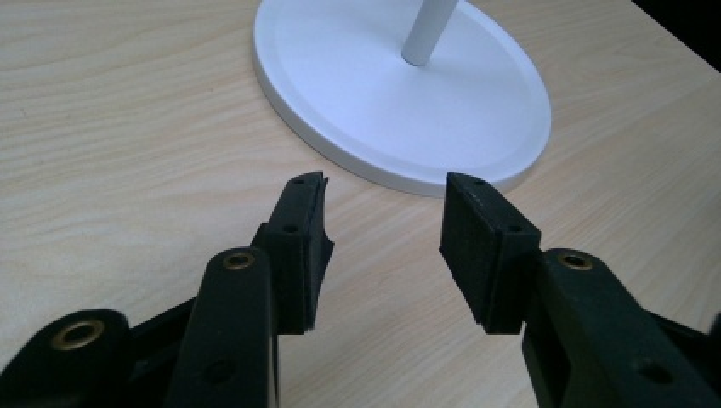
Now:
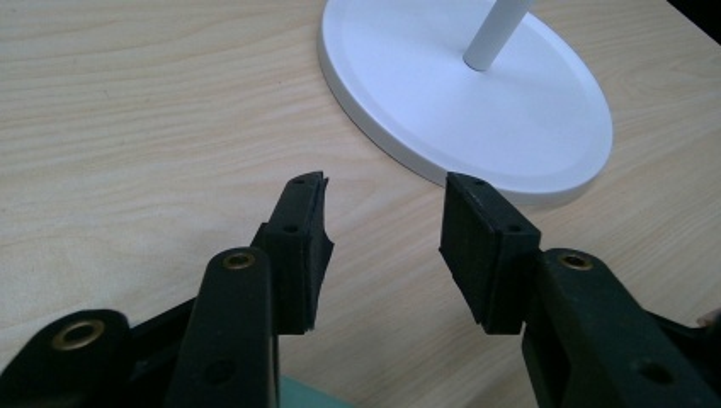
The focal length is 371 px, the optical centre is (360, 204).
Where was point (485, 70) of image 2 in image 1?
[424, 64]
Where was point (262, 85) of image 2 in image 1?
[193, 94]
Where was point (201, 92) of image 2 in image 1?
[127, 105]
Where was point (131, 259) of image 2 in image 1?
[51, 280]
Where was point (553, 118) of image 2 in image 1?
[492, 108]
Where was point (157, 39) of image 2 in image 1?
[79, 52]
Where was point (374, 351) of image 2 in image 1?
[307, 352]
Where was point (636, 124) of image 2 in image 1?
[578, 109]
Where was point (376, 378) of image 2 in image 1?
[308, 379]
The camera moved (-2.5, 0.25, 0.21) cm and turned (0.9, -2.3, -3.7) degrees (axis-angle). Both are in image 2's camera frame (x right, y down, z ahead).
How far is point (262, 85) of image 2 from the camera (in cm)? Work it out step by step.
In image 1: (193, 94)
Lens distortion: small
Without the rotation = (193, 94) rotated by (-0.9, 2.3, 3.7) degrees = (218, 92)
Disparity in x = 218 - 262 = -44 px
Pixels from centre = 218 - 360 = -142 px
Depth = (focal length * move right - pixels from centre * move ahead) / disparity = (371 * (-2.5) - (-142) * 0.21) / (-44) = (-927.5 - (-29.82)) / (-44) = -897.68 / (-44) = 20.4 cm
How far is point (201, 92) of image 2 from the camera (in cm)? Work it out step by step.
In image 1: (127, 105)
Lens distortion: small
Without the rotation = (127, 105) rotated by (-0.9, 2.3, 3.7) degrees = (155, 100)
Disparity in x = 155 - 201 = -46 px
Pixels from centre = 155 - 360 = -205 px
Depth = (focal length * move right - pixels from centre * move ahead) / disparity = (371 * (-2.5) - (-205) * 0.21) / (-46) = (-927.5 - (-43.05)) / (-46) = -884.45 / (-46) = 19.2 cm
